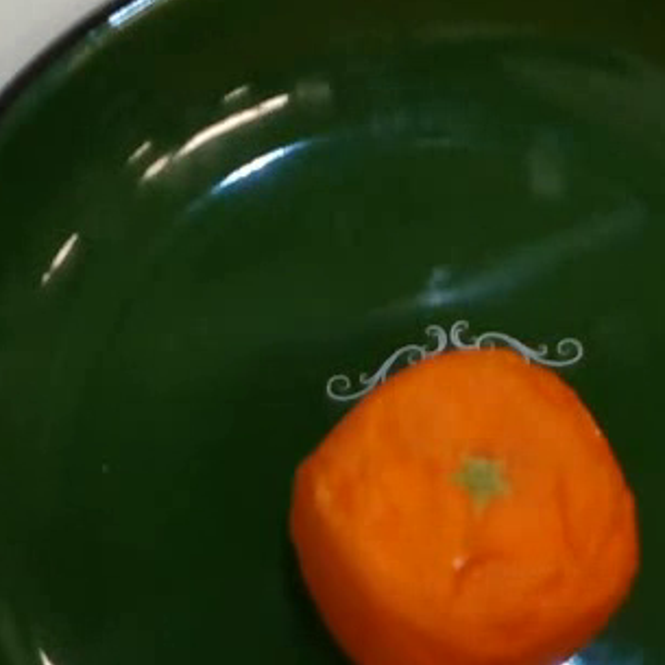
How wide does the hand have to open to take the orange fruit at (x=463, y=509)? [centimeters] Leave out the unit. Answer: 6.1
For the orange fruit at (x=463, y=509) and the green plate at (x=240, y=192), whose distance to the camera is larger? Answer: green plate
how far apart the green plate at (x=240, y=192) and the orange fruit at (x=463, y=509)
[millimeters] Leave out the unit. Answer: 104
